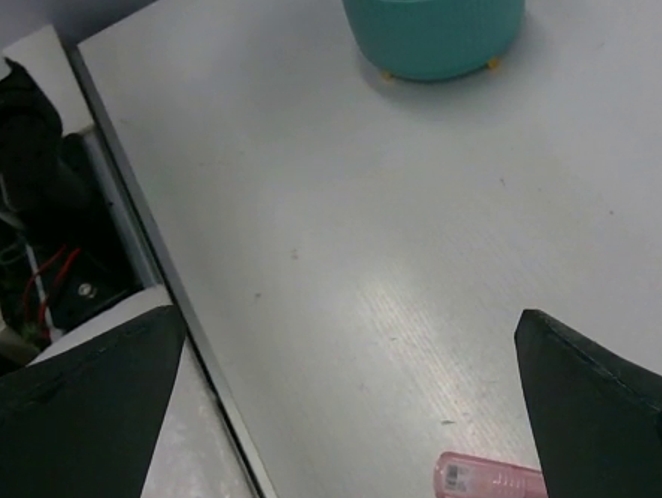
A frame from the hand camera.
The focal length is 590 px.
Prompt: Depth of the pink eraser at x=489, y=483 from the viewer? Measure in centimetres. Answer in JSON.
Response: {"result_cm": 31.3}

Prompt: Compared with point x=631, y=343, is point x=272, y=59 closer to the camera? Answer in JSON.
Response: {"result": false}

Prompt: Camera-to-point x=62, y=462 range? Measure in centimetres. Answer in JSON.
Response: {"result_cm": 9.6}

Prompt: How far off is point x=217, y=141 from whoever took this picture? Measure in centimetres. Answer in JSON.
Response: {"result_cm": 51.7}

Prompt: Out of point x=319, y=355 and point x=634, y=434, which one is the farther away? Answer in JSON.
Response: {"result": "point x=319, y=355"}

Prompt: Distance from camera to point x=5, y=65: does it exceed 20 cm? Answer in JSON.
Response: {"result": true}

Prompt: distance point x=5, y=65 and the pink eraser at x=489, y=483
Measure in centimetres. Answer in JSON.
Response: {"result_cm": 38.7}

